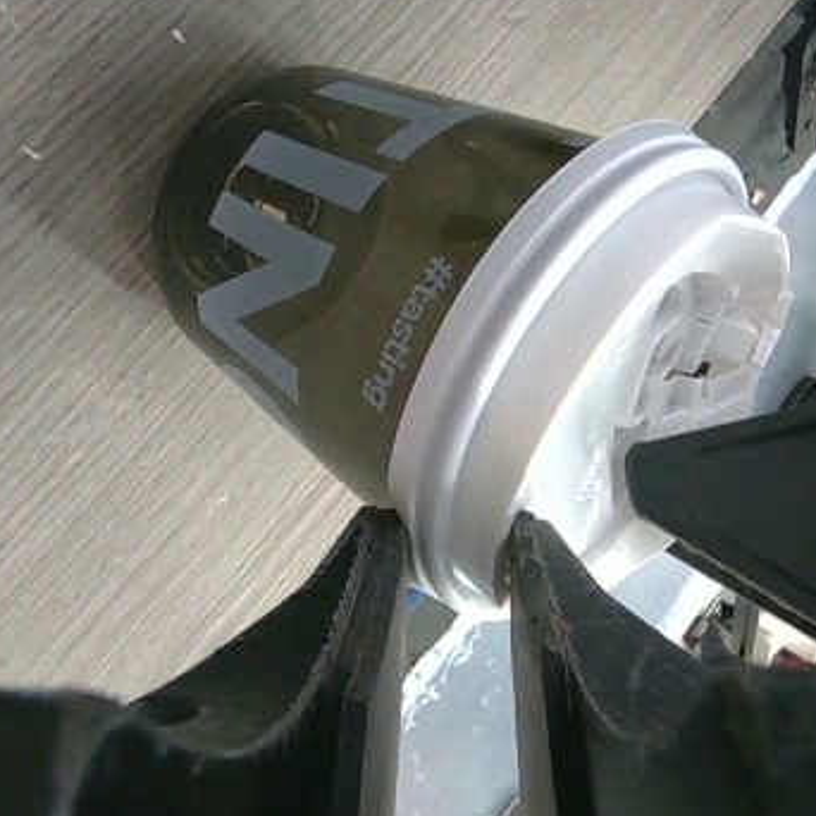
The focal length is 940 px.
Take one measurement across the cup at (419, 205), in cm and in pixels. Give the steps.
Real size ≈ 10.0 cm
Opposite edges: (290, 69), (639, 438)
Size in pixels = √((639 − 290)² + (438 − 69)²) = 508 px
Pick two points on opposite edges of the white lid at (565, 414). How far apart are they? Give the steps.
Real size ≈ 7.8 cm
Opposite edges: (451, 601), (724, 156)
Size in pixels = √((724 − 451)² + (601 − 156)²) = 522 px
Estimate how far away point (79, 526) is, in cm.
20.8
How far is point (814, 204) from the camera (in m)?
0.538
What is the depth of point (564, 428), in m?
0.133
